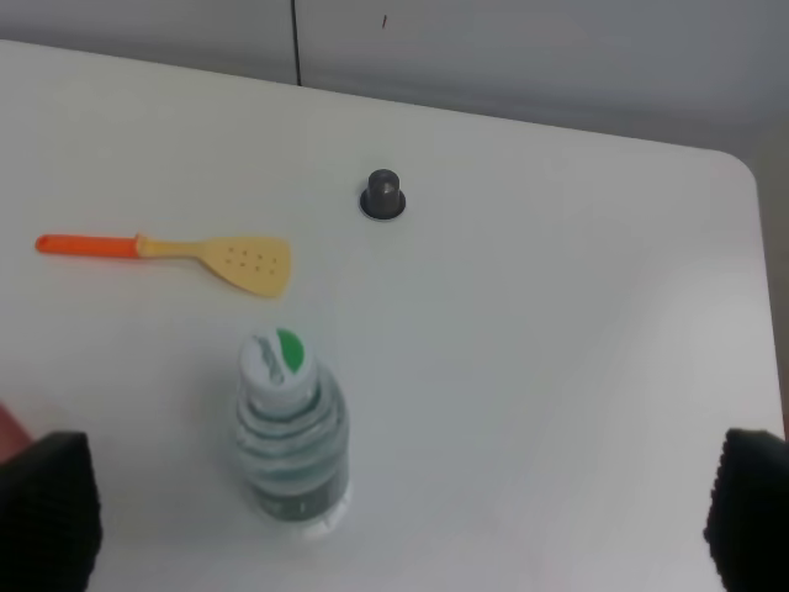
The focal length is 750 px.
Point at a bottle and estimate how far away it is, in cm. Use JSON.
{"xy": [292, 433], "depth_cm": 33.5}
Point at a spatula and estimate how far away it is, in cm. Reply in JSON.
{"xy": [173, 254], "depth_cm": 52.7}
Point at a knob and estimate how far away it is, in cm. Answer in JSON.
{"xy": [384, 195], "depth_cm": 55.1}
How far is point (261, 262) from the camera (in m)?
0.537
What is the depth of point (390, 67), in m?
0.639
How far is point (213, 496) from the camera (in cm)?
45.4
